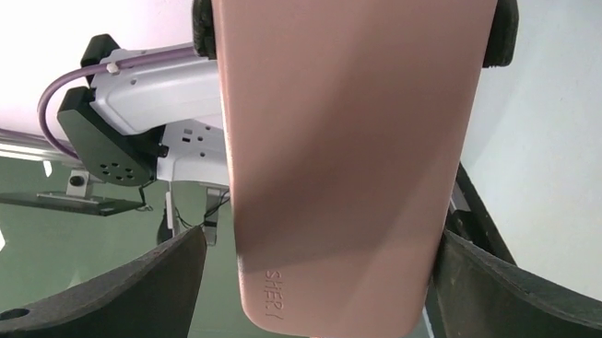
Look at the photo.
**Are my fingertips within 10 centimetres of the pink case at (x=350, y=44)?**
Yep.

